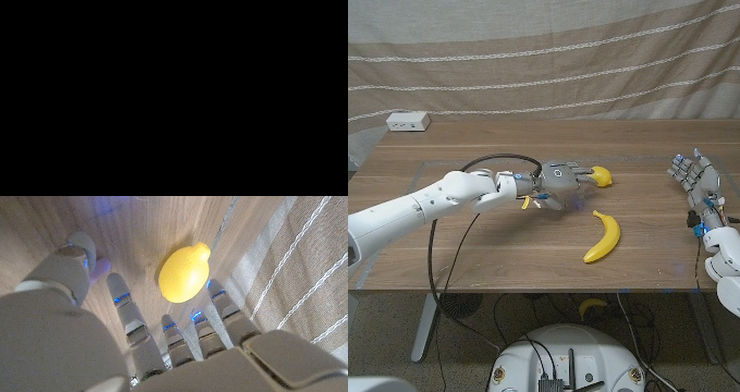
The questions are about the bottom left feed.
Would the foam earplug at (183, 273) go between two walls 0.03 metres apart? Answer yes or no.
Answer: No.
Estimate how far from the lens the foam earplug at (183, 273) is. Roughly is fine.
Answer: Approximately 23 centimetres.
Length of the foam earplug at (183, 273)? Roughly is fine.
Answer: Approximately 8 centimetres.
